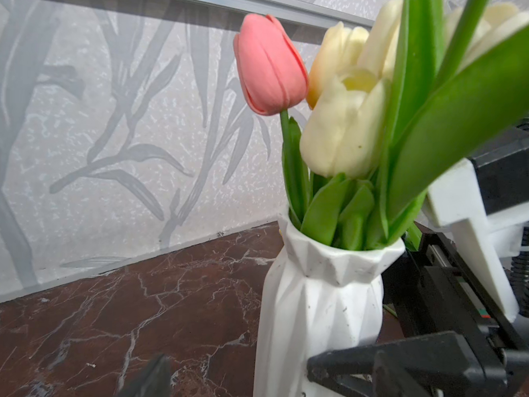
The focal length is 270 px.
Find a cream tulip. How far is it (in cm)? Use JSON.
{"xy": [343, 129], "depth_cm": 11.6}
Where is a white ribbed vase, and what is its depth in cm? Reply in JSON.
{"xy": [322, 292], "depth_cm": 14.6}
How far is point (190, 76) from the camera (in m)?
0.444
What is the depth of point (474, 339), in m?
0.128
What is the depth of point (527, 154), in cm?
11.1
